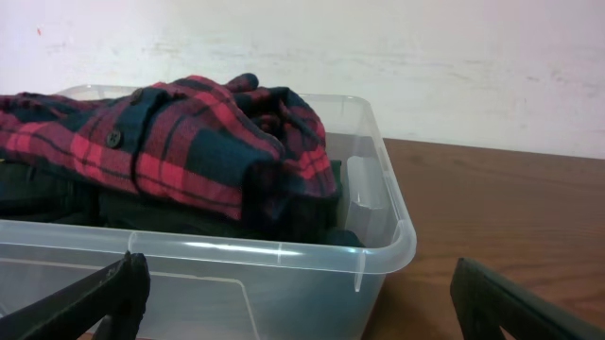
<question>So is the plaid cloth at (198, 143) left of the fingers, or right of them? Reply in plain English.</question>
<answer>To bring the tool in line with the plaid cloth, nudge it left.</answer>
<question>Does the end effector have to travel left to line up with the container at (240, 288)?</question>
<answer>yep</answer>
<question>In the picture from the camera on the wrist, what's the up/down difference between the container at (240, 288) and the gripper's direction line? Reply in plain English.</question>
<answer>In the eye-in-hand camera, the up/down gap between the gripper's aim and the container at (240, 288) is 7.5 centimetres down.</answer>
<question>how much further forward from the fingertips to the plaid cloth
Reply in plain English.</question>
<answer>Projected onto the approach axis, the distance from the fingertips to the plaid cloth comes to 8.2 centimetres.</answer>
<question>Seen from my wrist camera, is the plaid cloth above or below my line, and how far? Reply in plain English.</question>
<answer>The gripper's vertical error to the plaid cloth, expressed in its own frame, is 1.6 centimetres up.</answer>
<question>How far forward is the container at (240, 288), measured from the fingertips along where the gripper points? Reply in plain English.</question>
<answer>Along where the gripper points, the separation between its tips and the container at (240, 288) is 6.9 centimetres.</answer>
